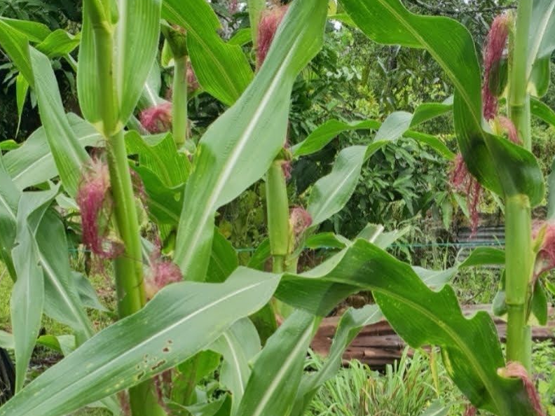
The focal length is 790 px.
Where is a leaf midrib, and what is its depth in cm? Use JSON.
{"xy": [129, 352], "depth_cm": 98.7}
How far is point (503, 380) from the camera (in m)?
1.136
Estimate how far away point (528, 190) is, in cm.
114.7
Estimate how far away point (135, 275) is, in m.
1.077
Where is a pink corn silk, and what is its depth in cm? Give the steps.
Pixel: (494, 61)
Endpoints: (486, 118), (502, 13)
Size in pixels = √((502 - 486)² + (118 - 13)²) = 106 px
Physical size ≈ 16.0 cm
Distance = focal length × physical size / size in pixels = 790 × 16.0 / 106 = 119.2 cm
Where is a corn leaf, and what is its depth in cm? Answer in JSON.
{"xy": [127, 353], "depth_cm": 98.6}
